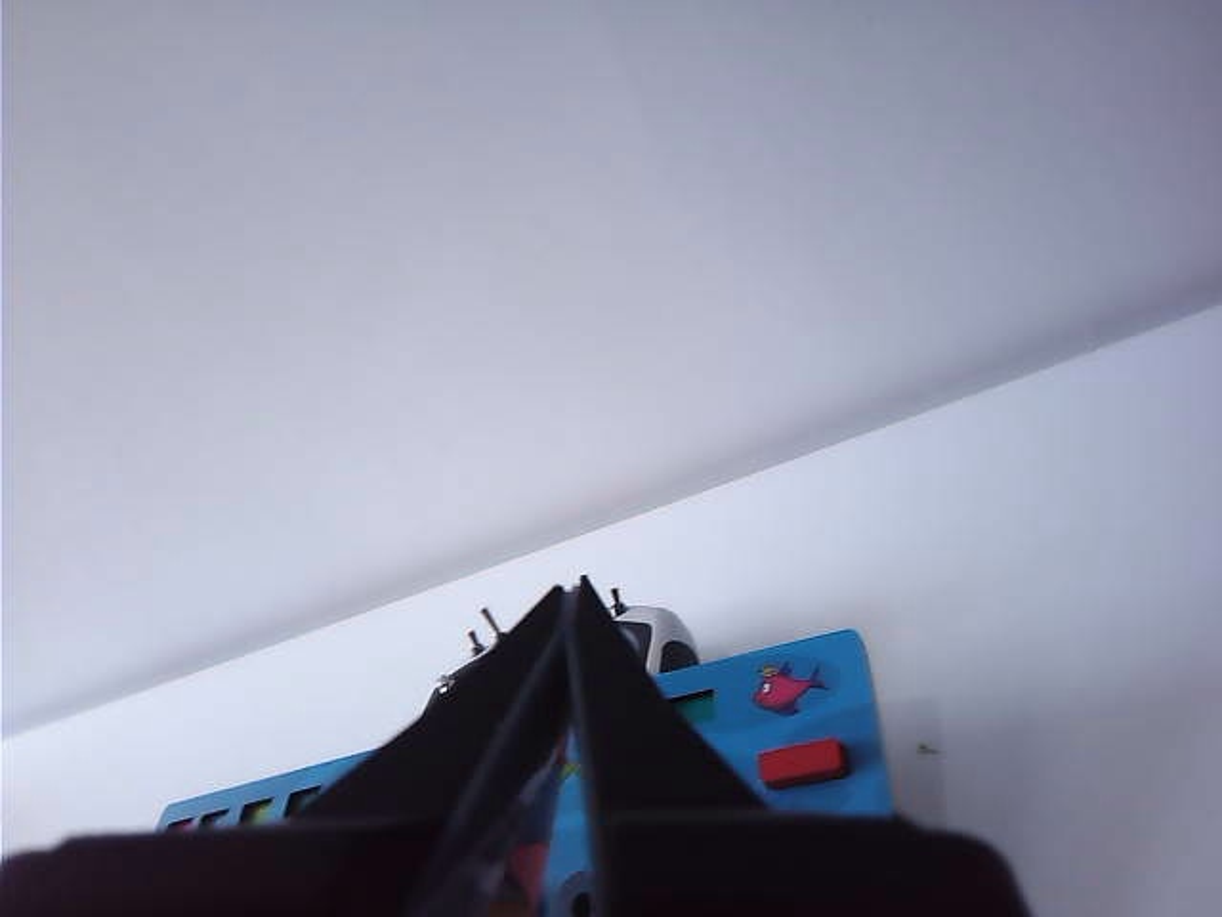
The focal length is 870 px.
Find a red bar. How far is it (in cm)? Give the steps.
Pixel: (802, 763)
Opposite edges: (759, 771), (847, 755)
Apparent size = sqrt((847 - 759)^2 + (771 - 755)^2) = 89 px
Real size: about 3.4 cm
Depth = focal length * real size / apparent size = 870 * 3.4 / 89 = 33.2 cm
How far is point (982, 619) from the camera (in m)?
0.43
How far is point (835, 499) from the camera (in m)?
0.58
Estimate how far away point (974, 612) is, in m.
0.43
